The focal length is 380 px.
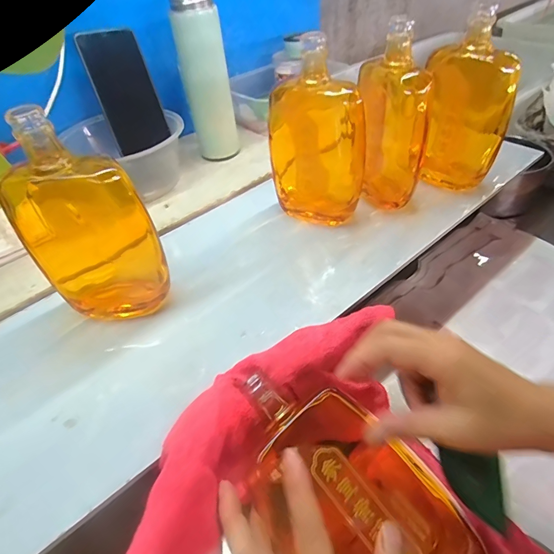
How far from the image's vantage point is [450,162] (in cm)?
50.0

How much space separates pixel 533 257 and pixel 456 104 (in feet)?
0.912

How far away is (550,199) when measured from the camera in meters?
0.684

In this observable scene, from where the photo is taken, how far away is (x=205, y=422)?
266mm

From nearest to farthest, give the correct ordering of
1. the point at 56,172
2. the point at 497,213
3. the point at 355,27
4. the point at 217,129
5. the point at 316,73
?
1. the point at 56,172
2. the point at 316,73
3. the point at 217,129
4. the point at 497,213
5. the point at 355,27

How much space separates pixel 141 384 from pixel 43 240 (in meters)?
0.179

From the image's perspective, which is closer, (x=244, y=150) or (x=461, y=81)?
(x=461, y=81)

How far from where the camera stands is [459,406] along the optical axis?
0.771 ft

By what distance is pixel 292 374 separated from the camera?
0.299m

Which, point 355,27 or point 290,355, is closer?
point 290,355

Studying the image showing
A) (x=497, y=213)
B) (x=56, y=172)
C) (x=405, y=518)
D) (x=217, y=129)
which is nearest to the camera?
(x=405, y=518)

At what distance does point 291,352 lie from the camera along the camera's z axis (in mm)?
310

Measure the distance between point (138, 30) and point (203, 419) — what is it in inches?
21.77

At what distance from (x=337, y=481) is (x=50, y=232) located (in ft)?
1.072

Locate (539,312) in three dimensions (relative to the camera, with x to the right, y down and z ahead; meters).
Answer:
(0.347, 0.048, 0.498)

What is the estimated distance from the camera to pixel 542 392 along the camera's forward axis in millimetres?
237

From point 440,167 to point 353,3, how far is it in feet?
1.665

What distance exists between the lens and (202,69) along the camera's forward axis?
51.5cm

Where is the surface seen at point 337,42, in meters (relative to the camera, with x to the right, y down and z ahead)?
(0.128, -0.497, 0.797)

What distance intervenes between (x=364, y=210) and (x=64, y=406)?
15.77 inches

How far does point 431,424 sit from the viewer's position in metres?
0.239

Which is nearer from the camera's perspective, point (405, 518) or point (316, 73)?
point (405, 518)

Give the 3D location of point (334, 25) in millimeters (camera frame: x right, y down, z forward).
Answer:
(118, -520, 777)
